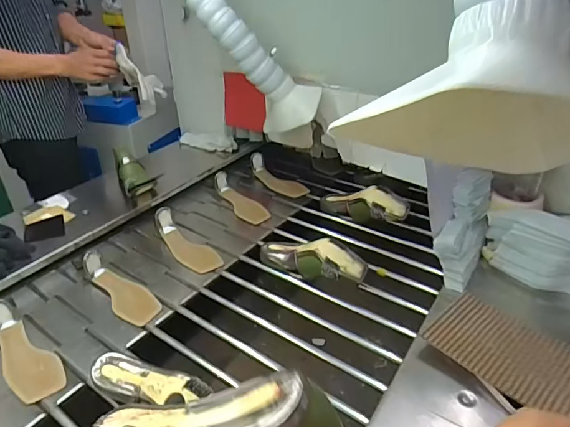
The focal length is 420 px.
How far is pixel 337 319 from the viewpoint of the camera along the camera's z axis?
1003 mm

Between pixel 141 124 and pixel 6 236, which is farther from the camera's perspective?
pixel 141 124

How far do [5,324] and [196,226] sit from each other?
0.439 metres

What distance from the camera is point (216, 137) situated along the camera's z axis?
1268 millimetres

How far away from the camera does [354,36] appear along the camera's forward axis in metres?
1.159

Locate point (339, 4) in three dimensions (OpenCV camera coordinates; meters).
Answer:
(0.149, -0.577, 1.163)

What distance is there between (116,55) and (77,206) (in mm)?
428

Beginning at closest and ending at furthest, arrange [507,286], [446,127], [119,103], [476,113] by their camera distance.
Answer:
[476,113] → [446,127] → [507,286] → [119,103]

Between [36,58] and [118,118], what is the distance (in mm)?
464

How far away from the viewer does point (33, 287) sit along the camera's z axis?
81.0cm

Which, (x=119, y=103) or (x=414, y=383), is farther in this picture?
(x=119, y=103)

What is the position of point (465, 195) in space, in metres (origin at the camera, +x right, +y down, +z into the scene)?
(0.325, -0.032, 0.779)

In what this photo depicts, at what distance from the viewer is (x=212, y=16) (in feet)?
2.832

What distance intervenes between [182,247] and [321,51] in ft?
2.381

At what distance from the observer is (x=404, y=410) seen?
57.2 cm

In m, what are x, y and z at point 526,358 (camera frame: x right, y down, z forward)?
(0.329, 0.198, 0.593)

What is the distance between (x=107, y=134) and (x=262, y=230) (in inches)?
34.07

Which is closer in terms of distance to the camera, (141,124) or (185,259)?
(185,259)

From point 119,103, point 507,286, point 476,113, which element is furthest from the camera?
point 119,103

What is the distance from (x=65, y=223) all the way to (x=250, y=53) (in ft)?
1.883

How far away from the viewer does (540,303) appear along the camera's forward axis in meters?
0.732

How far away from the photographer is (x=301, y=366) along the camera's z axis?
0.882m

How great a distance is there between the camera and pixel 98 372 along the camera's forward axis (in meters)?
0.583
